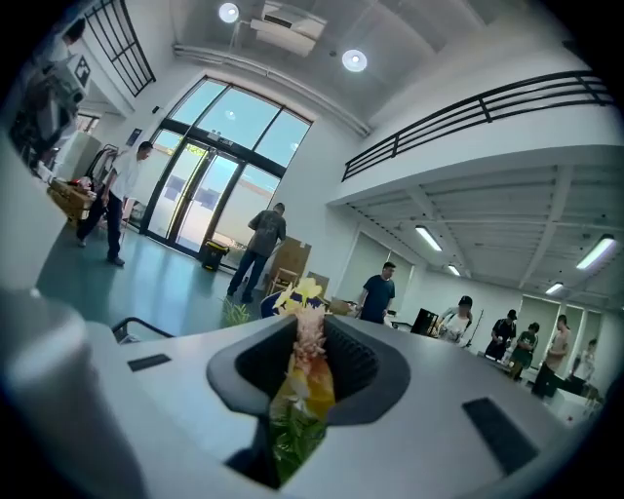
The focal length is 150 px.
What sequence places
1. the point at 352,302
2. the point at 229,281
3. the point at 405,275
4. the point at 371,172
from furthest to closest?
the point at 405,275 > the point at 352,302 > the point at 229,281 > the point at 371,172

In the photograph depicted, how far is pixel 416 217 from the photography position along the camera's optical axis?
271.5 centimetres

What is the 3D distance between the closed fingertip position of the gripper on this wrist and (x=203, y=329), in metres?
1.731

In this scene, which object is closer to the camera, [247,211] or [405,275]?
[247,211]

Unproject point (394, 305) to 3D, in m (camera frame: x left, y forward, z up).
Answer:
(-3.058, 4.841, -2.178)

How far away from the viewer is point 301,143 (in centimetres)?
320.3

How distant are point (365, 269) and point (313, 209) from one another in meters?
2.336

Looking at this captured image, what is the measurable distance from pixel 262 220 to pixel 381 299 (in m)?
2.428

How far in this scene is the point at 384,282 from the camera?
235.8 cm

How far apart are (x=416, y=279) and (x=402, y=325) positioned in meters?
1.773

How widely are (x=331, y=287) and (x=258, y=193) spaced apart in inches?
116.98

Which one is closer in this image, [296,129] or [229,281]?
[229,281]

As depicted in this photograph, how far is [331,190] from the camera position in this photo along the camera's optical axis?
3559 millimetres

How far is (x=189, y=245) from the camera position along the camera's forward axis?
276.3 cm

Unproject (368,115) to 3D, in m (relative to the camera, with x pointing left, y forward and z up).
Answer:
(-1.517, 3.052, 3.539)

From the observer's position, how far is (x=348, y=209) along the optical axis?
3.780 m

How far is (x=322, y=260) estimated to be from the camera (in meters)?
3.608

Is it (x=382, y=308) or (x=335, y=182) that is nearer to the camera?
(x=382, y=308)

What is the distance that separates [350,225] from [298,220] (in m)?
1.425

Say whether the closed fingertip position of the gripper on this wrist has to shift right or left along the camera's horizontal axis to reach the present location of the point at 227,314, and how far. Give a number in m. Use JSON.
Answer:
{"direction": "left", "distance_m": 1.073}

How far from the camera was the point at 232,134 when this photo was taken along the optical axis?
9.073ft

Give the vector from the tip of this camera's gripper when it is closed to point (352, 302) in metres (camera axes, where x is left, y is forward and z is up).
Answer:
(-1.206, 4.003, -1.592)

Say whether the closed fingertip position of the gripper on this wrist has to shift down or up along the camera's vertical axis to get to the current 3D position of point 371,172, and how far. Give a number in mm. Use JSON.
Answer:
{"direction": "up", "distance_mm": 1271}

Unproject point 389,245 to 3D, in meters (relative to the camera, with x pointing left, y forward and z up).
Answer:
(-2.505, 4.435, 0.053)

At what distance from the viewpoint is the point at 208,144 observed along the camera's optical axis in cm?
259.8

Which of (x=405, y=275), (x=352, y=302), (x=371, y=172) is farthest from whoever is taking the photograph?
(x=405, y=275)

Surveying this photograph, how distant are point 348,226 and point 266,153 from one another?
108.66 inches
